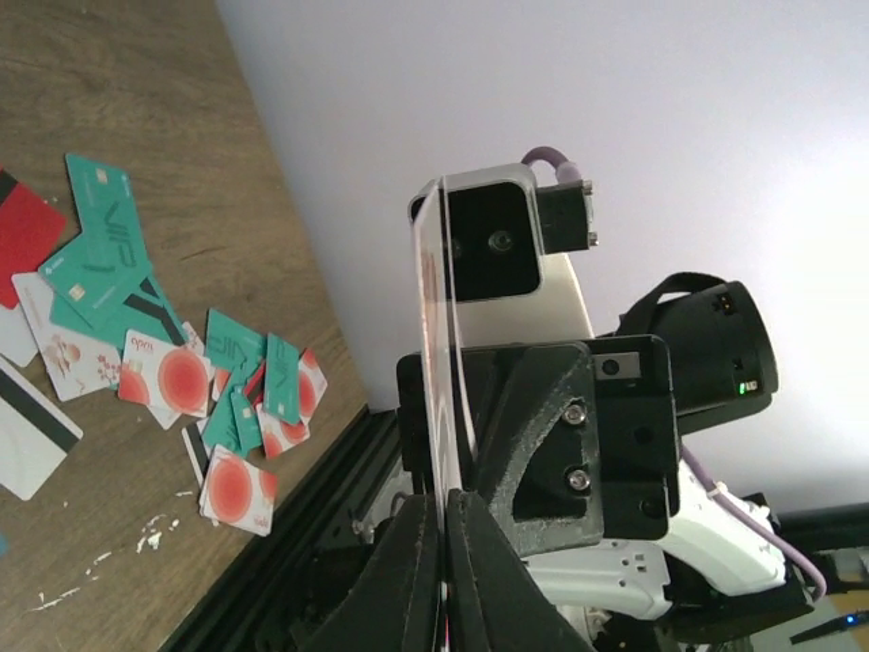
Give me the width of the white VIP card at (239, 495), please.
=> 5.5 cm.
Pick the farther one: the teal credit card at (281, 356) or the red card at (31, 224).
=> The teal credit card.
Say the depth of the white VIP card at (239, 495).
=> 46.7 cm.
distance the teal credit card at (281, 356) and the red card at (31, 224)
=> 26.2 cm.
